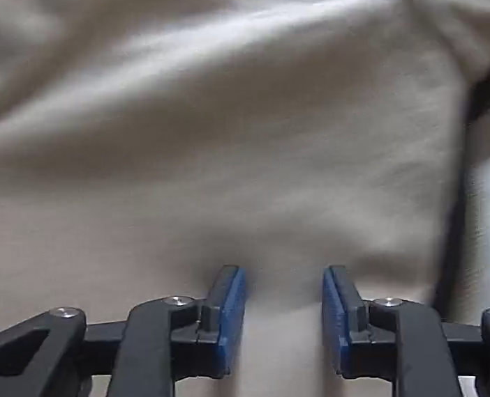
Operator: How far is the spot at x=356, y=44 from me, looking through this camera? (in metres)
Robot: Approx. 0.206 metres.
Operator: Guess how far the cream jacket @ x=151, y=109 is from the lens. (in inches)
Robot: Approx. 7.3 inches.
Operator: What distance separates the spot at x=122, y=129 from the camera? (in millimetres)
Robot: Approx. 180 millimetres.
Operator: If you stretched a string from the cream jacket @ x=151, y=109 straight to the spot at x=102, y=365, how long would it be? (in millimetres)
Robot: Approx. 115 millimetres.
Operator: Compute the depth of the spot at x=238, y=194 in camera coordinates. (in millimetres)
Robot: Approx. 173 millimetres.
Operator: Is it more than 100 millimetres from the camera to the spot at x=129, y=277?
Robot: Yes.
